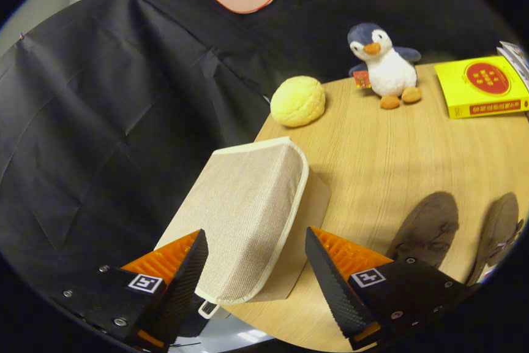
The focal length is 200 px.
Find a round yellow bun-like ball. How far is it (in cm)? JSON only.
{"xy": [299, 97], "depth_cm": 50.4}
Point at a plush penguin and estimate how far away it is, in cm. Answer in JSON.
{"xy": [391, 70], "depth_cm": 34.2}
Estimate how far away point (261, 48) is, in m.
0.786
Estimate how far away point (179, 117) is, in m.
0.815
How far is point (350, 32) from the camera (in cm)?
34.7
